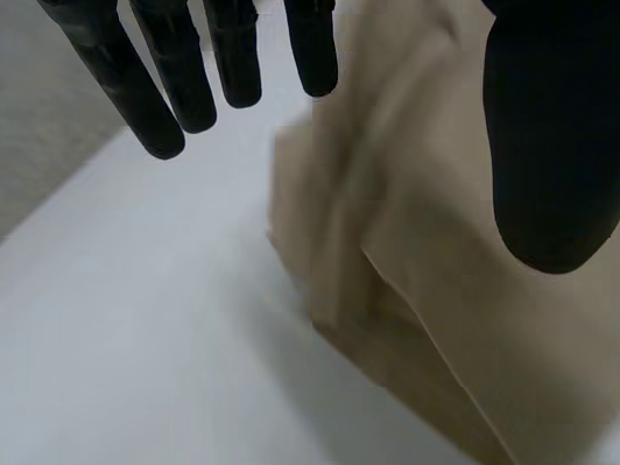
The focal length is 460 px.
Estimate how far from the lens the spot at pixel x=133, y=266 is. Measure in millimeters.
453
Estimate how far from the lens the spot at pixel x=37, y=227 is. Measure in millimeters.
566
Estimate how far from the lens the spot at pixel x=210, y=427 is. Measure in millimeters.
323
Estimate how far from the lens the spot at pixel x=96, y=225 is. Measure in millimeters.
519
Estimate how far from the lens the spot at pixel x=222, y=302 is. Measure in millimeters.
383
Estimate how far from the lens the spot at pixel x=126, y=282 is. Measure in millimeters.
444
